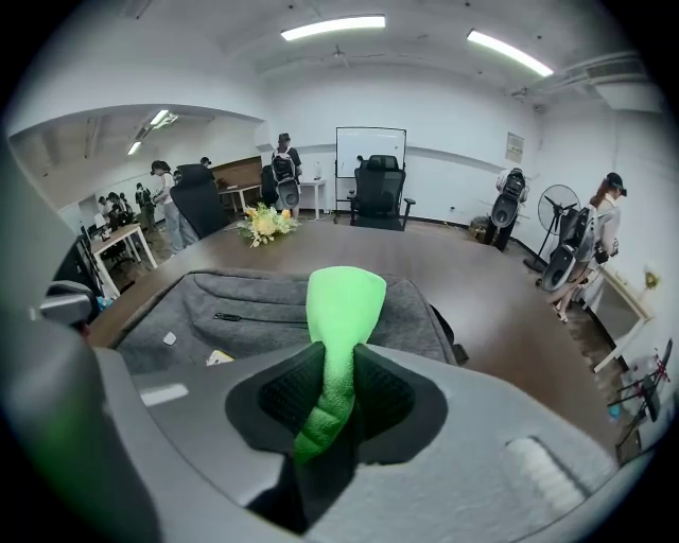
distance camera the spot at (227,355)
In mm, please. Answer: It's about 149 millimetres away.
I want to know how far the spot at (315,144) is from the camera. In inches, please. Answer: The camera is 106.5 inches from the spot at (315,144).
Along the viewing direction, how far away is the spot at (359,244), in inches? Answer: Estimated at 18.9 inches.
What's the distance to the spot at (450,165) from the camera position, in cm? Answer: Maybe 237.6 centimetres.
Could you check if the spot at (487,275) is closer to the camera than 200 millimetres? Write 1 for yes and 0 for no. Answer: 0
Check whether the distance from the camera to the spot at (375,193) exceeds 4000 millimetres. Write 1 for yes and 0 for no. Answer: 0
